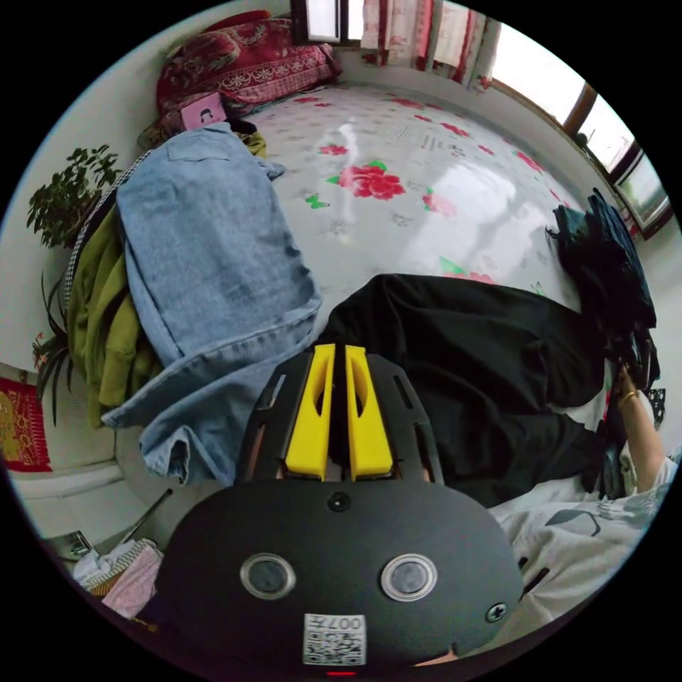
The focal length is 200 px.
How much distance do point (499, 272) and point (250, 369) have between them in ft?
1.616

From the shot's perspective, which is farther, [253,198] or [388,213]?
[388,213]

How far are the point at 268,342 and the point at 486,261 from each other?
446 millimetres

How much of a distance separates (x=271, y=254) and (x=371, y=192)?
0.278 meters

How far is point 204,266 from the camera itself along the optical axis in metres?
0.241

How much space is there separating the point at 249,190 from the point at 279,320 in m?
0.271

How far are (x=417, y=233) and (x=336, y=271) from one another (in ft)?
0.620

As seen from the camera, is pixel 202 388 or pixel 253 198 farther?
pixel 253 198

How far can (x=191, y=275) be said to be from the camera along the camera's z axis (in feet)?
0.756

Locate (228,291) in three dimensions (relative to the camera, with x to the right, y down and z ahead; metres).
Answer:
(-0.171, -0.083, 0.263)

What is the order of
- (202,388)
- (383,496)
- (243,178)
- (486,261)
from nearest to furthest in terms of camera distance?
1. (383,496)
2. (202,388)
3. (243,178)
4. (486,261)

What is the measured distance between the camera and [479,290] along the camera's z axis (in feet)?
0.976

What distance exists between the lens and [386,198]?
1.191ft

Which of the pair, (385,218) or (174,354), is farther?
(385,218)

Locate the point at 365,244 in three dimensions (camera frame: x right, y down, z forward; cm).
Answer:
(4.1, -18.6, 33.3)

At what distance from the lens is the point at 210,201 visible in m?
0.226

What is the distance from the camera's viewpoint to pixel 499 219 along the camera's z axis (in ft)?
1.229

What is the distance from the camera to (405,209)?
357mm

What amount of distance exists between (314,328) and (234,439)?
0.191 m

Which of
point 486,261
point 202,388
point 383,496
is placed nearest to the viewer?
point 383,496

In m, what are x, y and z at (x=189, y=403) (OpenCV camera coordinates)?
(-0.172, 0.063, 0.179)

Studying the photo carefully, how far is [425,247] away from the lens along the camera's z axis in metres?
0.337

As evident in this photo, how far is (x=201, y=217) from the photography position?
0.737 ft
